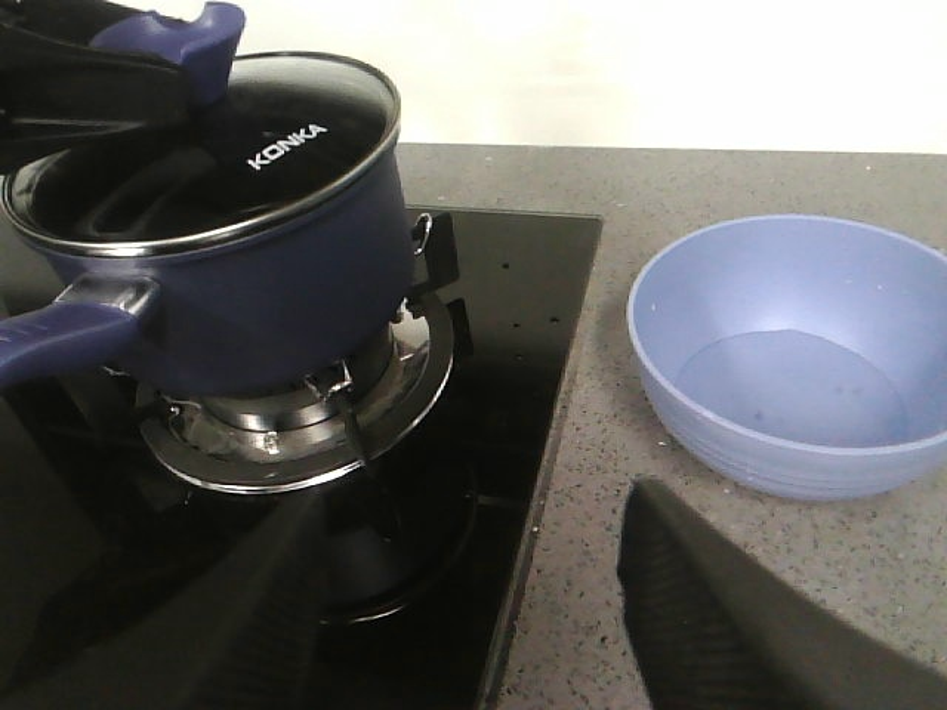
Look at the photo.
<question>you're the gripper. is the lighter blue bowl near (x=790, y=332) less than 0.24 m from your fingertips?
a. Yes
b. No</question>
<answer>b.</answer>
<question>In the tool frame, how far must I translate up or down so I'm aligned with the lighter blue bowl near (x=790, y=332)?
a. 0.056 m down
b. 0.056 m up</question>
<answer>a.</answer>
